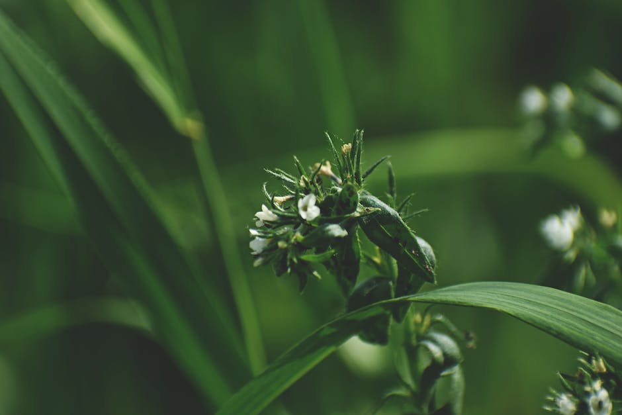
So how far is the point at (174,249) from the flower cluster near (336,226)?
Answer: About 9.5cm.
Depth to the flower cluster near (336,226), please.
Answer: About 19.0cm.
Say the depth of the point at (174,249).
Answer: About 27.5cm.
How far is the point at (353,198) from me, looking through this camera?
Answer: About 19.4cm.
how far between the point at (14,44) and the point at (311,349)
Answer: About 12.2cm.
Which has more distance from the camera: the point at (311,349) or the point at (14,44)?
Answer: The point at (14,44).
